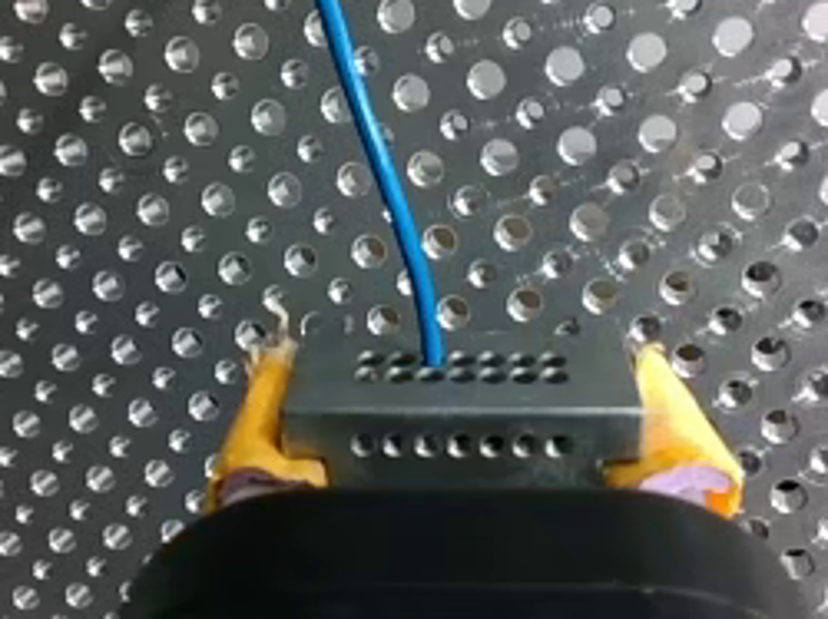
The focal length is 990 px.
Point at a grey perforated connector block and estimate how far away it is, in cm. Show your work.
Pixel: (511, 418)
Edges: (285, 416), (640, 411)
Size in the image = √((640 − 285)² + (416 − 411)²) = 355 px
Physical size ≈ 4.0 cm
Distance = focal length × physical size ÷ size in the image = 990 × 4.0 ÷ 355 = 11.2 cm
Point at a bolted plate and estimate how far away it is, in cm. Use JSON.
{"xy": [750, 57], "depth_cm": 23.7}
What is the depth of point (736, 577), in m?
0.081
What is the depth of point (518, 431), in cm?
11.2
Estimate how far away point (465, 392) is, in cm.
11.5
